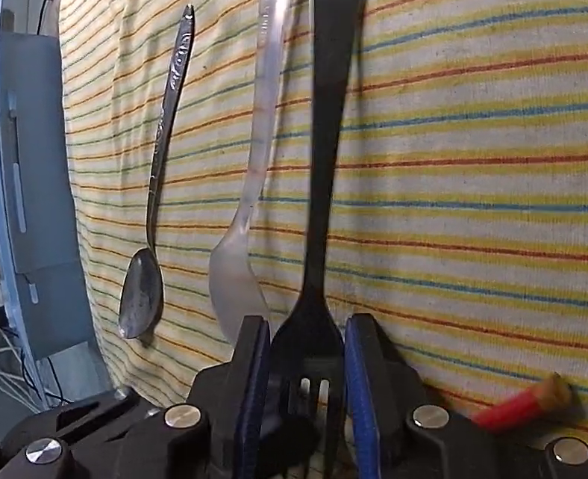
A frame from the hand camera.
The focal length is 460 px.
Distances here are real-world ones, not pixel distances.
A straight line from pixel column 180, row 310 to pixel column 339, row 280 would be 4.1 inches long.
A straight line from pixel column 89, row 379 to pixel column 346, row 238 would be 18.7 inches long.
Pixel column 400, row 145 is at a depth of 4.0 inches.
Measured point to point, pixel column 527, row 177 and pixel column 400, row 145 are 1.2 inches apart.
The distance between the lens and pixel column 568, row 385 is 3.1 inches.
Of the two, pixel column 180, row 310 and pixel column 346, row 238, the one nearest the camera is pixel column 346, row 238.
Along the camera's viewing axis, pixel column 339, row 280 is 4.9 inches out.
